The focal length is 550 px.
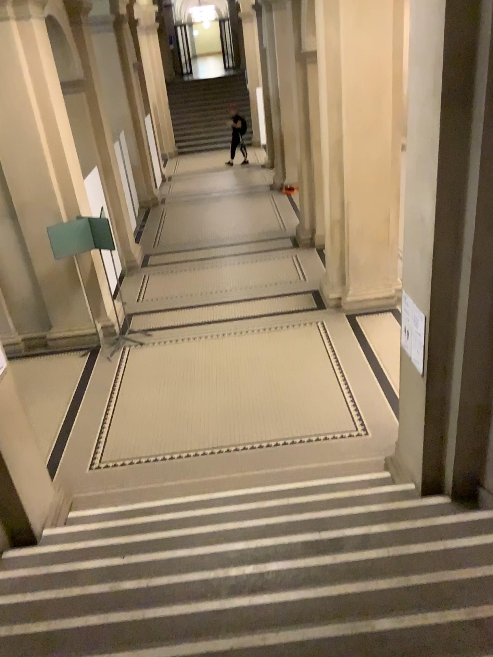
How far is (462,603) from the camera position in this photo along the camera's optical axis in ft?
8.60

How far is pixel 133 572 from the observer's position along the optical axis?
133 inches

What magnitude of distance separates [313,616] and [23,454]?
7.82 feet

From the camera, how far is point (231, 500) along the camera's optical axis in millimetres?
4480

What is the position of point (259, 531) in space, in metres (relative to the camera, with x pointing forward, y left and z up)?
(3.75, -0.10, -1.44)

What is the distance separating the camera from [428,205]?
3.26 meters

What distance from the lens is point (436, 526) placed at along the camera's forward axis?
350 centimetres

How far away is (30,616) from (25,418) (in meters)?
1.60

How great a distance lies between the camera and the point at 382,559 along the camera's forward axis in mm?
3098

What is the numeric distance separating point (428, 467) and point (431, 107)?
95.3 inches

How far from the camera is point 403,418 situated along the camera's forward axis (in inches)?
160

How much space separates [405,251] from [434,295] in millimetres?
362

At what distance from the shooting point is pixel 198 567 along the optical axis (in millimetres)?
3314

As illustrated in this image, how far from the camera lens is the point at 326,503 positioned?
4.17 meters

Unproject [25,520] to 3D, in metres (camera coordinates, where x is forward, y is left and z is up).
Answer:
(3.98, 1.60, -1.46)

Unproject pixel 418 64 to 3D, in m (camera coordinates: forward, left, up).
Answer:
(2.94, -0.93, 1.39)
